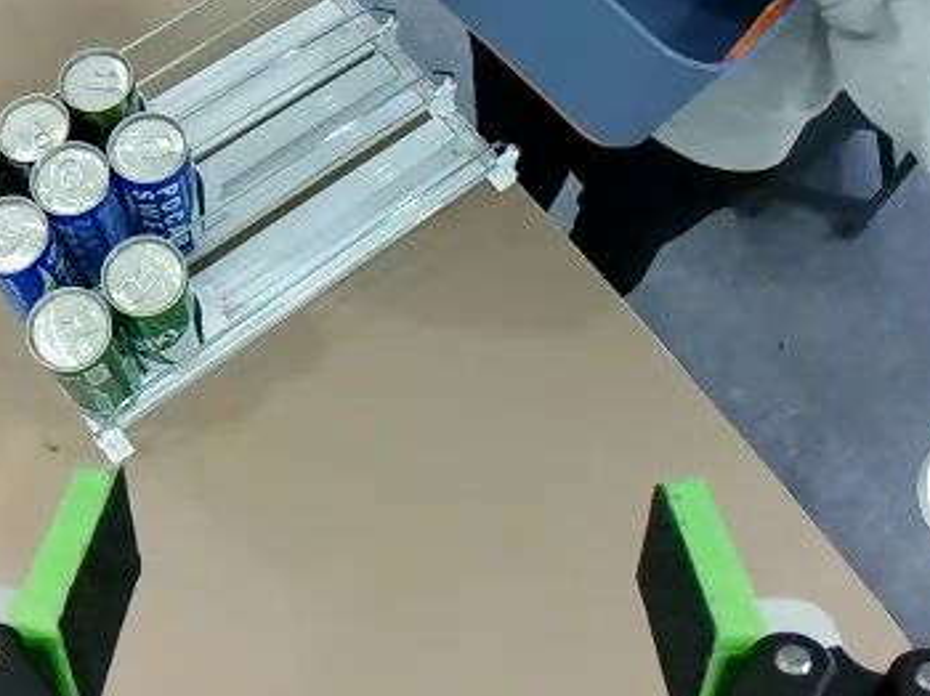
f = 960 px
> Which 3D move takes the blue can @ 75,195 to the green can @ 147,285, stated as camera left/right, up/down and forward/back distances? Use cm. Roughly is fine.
right by 5, down by 5, back by 2
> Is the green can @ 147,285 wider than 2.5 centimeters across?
Yes
